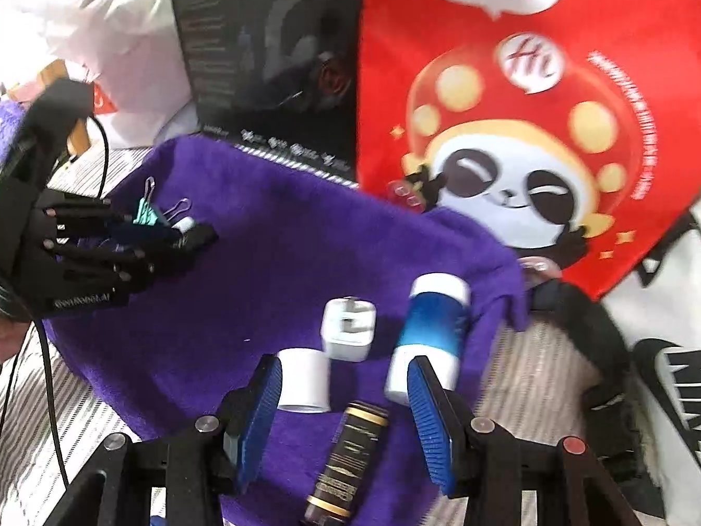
Tell which is farther away: the purple towel at pixel [301, 240] or the red panda bag at pixel [556, 82]. Tell me briefly.
The purple towel is the more distant one.

